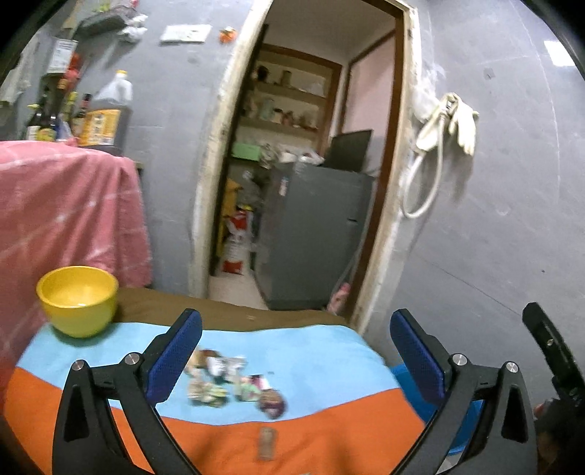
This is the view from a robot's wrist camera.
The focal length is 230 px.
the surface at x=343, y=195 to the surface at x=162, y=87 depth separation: 27.0 inches.
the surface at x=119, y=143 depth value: 15.5 inches.
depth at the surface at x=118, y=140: 15.1 inches.
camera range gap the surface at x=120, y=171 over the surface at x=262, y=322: 2.0 inches.
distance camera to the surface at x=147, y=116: 20.4 inches.
